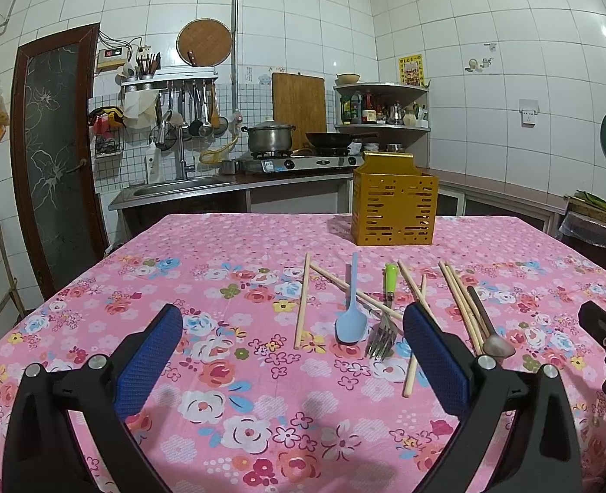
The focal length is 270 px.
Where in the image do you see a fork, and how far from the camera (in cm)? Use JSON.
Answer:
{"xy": [381, 338], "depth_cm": 24.3}

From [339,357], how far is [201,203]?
1.086 metres

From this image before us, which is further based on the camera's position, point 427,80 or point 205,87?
point 427,80

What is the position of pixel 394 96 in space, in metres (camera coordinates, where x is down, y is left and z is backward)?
(-1.166, -0.740, -1.794)

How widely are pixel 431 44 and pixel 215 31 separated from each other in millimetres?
1592

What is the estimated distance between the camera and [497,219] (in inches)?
24.59

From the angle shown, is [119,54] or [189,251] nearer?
[189,251]

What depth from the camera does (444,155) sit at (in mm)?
1743

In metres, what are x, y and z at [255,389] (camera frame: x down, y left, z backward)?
(0.115, 0.036, -0.191)

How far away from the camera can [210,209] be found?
1.183m

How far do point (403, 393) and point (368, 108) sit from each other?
2.011 m

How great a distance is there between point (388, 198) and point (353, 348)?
11.51 inches

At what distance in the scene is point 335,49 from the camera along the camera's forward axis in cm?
172.7

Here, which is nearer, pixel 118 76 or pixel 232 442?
pixel 232 442

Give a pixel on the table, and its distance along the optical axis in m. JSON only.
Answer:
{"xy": [73, 323], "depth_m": 0.227}

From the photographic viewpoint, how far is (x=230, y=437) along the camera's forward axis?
0.147m

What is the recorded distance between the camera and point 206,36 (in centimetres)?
122.4

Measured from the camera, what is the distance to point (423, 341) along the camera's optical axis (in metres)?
0.090

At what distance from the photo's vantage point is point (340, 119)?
194.2 cm
